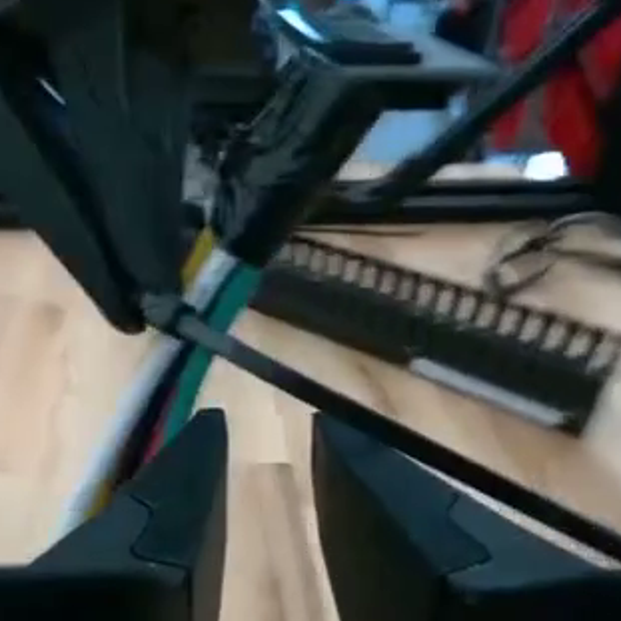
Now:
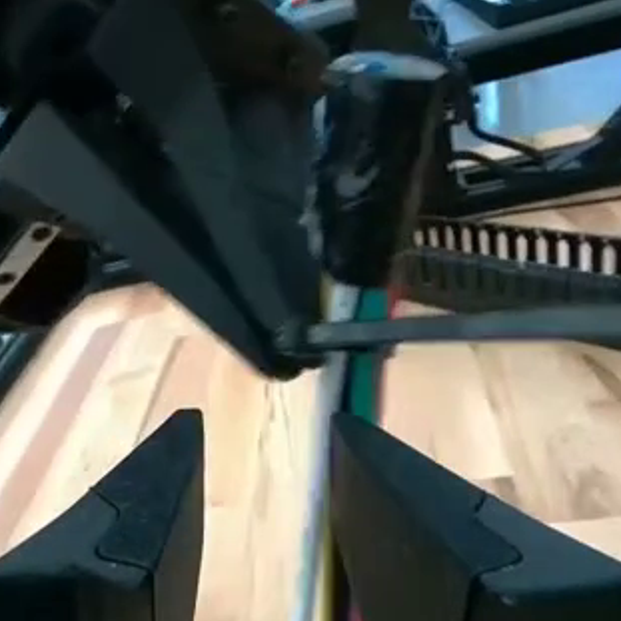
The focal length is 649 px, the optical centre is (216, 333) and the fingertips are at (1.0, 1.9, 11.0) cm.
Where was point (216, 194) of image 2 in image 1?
[103, 129]
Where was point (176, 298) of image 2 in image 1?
[35, 233]
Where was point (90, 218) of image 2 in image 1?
out of view
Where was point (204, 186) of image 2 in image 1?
[90, 117]
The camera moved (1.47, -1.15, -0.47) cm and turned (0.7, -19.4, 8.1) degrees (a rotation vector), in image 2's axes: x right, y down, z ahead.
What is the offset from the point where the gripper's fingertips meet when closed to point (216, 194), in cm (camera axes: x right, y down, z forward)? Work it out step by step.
Same point in image 1: (103, 129)
Lens distortion: small
Without the rotation = (103, 129) rotated by (-0.7, 19.4, -8.1) degrees = (297, 142)
Parallax in x = 297 - 216 = 81 px
Pixels from centre = 297 - 216 = 81 px
Depth = (focal length * move right - pixels from centre * move ahead) / parallax = (649 * 1.47 - 81 * (-0.47)) / 81 = (954.03 - (-38.07)) / 81 = 992.1 / 81 = 12.2 cm
Right of the camera = (x - centre x) * depth / focal length = (216 - 216) * 12.2 / 649 = 0.0 cm
Down from the camera = (y - centre y) * depth / focal length = (194 - 333) * 12.2 / 649 = -2.6 cm
Offset = (right, down, depth) - fingertips = (0.0, -2.6, 12.2) - (1.0, 1.9, 11.0) = (-1.0, -4.5, 1.2) cm
Between the fingers? no
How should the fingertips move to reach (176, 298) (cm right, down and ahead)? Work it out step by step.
Same point in image 1: (35, 233)
Lens distortion: small
Without the rotation = (35, 233) rotated by (-0.7, 19.4, -8.1) degrees = (248, 255)
Parallax in x = 248 - 176 = 72 px
Pixels from centre = 248 - 216 = 32 px
Depth = (focal length * move right - pixels from centre * move ahead) / parallax = (649 * 1.47 - 32 * (-0.47)) / 72 = (954.03 - (-15.04)) / 72 = 969.07 / 72 = 13.5 cm
Right of the camera = (x - centre x) * depth / focal length = (176 - 216) * 13.5 / 649 = -0.8 cm
Down from the camera = (y - centre y) * depth / focal length = (298 - 333) * 13.5 / 649 = -0.7 cm
Offset = (right, down, depth) - fingertips = (-0.8, -0.7, 13.5) - (1.0, 1.9, 11.0) = (-1.8, -2.6, 2.5) cm
Between the fingers? no
